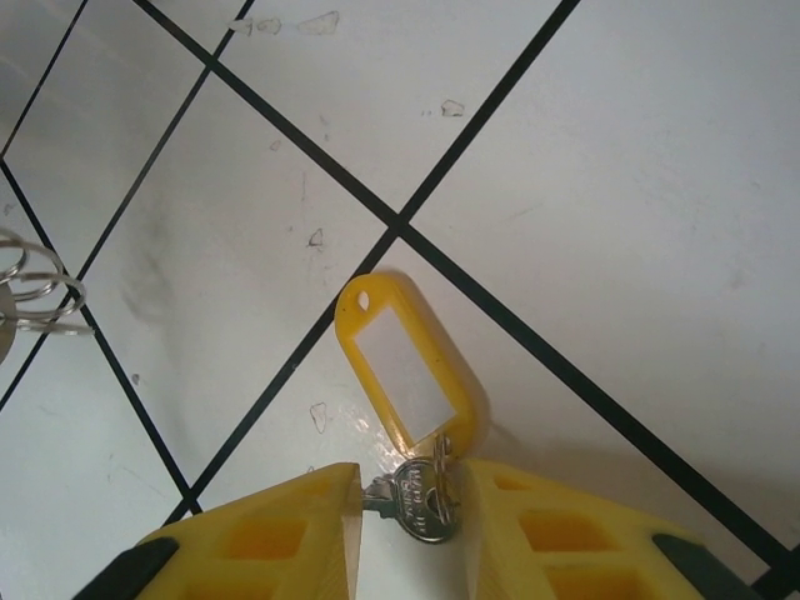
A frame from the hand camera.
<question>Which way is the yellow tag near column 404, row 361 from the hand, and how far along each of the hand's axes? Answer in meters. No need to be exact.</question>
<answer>left: 0.00, up: 0.01, forward: 0.03</answer>
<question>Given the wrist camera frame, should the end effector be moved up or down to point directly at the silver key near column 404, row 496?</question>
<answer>down</answer>
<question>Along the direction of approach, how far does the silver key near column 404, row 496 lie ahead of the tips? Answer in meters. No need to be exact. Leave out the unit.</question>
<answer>0.01</answer>
